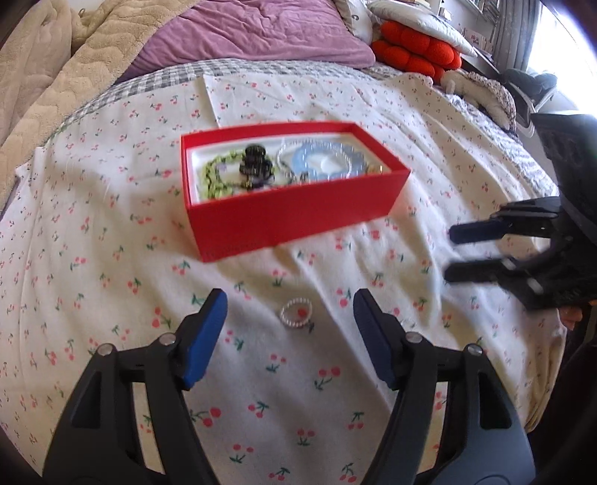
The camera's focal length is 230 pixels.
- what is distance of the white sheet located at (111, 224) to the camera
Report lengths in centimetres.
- approx. 14.9 centimetres
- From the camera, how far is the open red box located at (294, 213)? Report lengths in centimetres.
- approx. 15.4 centimetres
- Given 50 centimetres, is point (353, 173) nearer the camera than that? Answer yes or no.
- yes
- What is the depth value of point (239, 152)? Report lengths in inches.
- approx. 7.1 inches
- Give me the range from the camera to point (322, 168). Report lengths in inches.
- approx. 7.1 inches
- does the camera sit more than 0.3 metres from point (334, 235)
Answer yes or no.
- no
